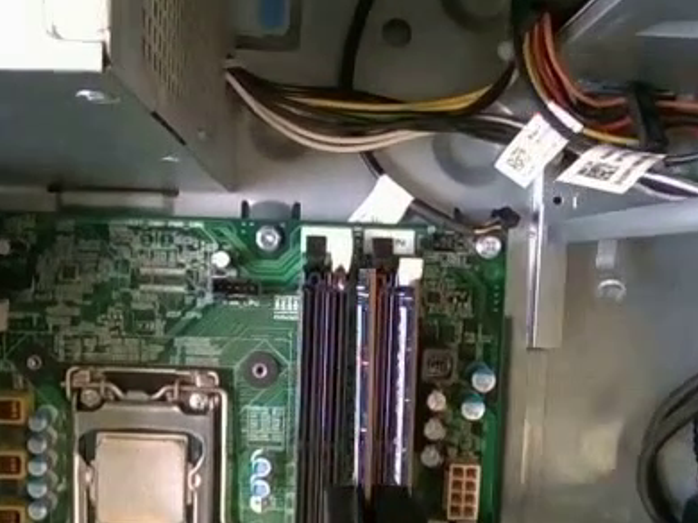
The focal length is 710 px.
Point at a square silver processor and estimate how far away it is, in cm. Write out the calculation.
Location: (138, 491)
Endpoints: (92, 482), (188, 482)
Size in pixels = 188 − 92 = 96 px
True size ≈ 3.2 cm
Distance from the camera = focal length × true size / size in pixels = 710 × 3.2 / 96 = 23.7 cm
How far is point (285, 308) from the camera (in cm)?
23.4
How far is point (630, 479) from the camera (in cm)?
25.7
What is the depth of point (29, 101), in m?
0.106
